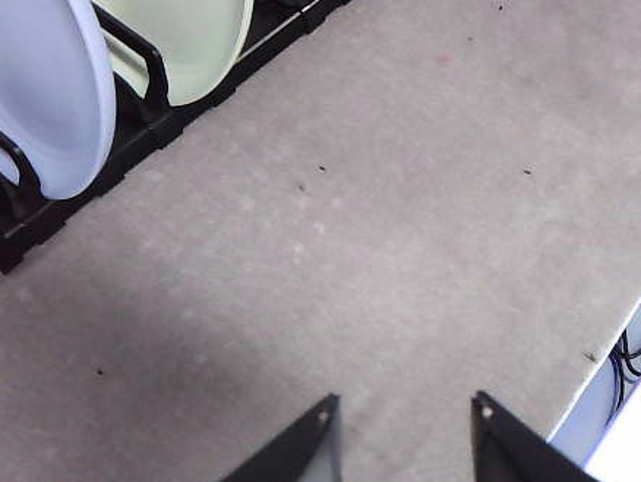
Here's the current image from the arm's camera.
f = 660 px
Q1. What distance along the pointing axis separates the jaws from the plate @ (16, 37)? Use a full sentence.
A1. Along where the gripper points, the separation between its tips and the plate @ (16, 37) is 35.1 cm.

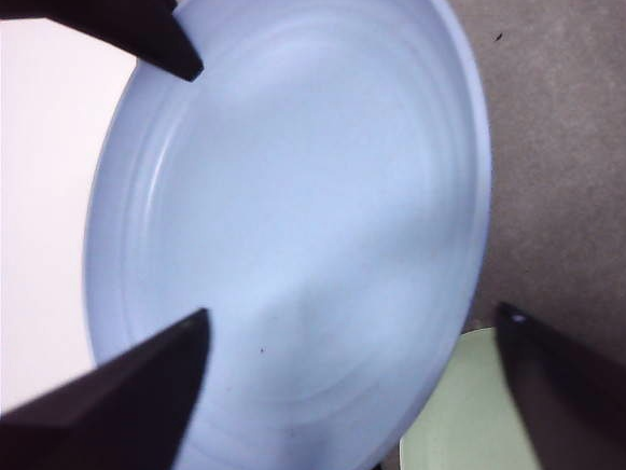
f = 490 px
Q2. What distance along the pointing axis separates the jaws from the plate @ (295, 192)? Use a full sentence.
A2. Along where the gripper points, the separation between its tips and the plate @ (295, 192) is 6.8 cm.

